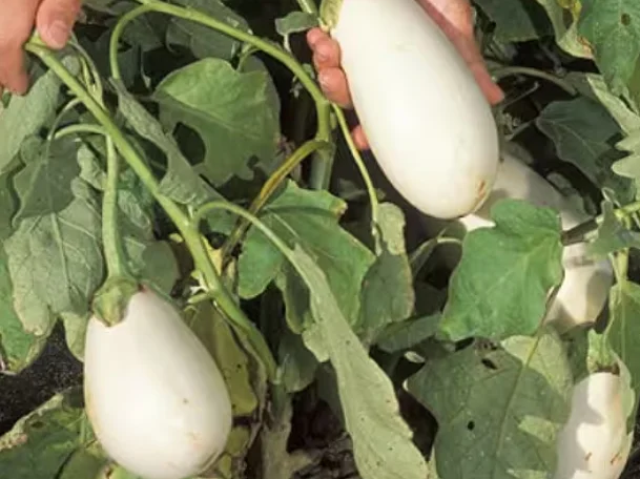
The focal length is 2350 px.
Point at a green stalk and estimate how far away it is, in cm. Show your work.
Position in the image: (170, 209)
Endpoints: (32, 42), (274, 376)
Size in pixels = √((274 - 32)² + (376 - 42)²) = 412 px
Physical size ≈ 25.5 cm
Distance from the camera = focal length · physical size / size in pixels = 2350 · 25.5 / 412 = 145.4 cm
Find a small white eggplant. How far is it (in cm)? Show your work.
Position in the image: (575, 259)
Endpoints: (493, 186), (602, 308)
Size in pixels = √((602 - 493)² + (308 - 186)²) = 164 px
Physical size ≈ 11.2 cm
Distance from the camera = focal length · physical size / size in pixels = 2350 · 11.2 / 164 = 160.5 cm
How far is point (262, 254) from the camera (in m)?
1.484
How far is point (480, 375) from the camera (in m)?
1.550
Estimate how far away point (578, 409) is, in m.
1.593
